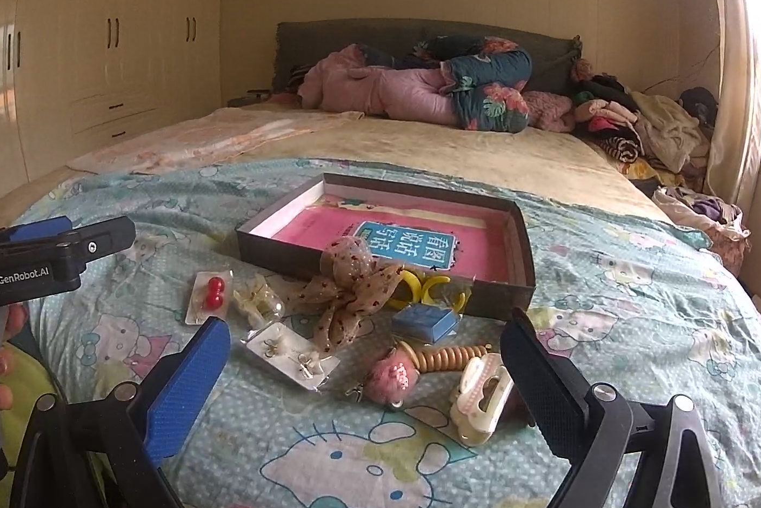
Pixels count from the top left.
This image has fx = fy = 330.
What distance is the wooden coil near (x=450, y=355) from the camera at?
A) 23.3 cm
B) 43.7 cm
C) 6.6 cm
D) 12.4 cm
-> A
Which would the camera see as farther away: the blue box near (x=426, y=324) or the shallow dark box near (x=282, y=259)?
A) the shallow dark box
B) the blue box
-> A
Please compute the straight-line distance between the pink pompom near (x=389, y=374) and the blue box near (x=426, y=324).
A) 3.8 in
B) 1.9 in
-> B
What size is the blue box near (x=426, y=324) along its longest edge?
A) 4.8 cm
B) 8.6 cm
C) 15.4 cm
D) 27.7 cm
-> A
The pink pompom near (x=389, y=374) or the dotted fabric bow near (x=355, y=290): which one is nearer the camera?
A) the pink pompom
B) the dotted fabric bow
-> A
